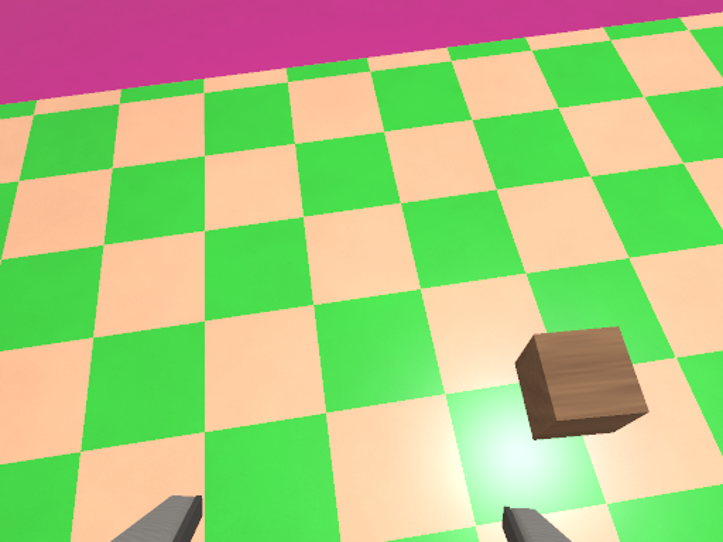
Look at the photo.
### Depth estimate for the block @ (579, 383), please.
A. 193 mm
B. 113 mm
A

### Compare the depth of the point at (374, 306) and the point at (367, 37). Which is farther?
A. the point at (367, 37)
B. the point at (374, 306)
A

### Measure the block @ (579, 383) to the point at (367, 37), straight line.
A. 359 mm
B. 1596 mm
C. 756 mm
B

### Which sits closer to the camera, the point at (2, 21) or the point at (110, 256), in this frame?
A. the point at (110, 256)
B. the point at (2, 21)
A

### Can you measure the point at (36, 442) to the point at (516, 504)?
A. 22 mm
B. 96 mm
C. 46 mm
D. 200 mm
D

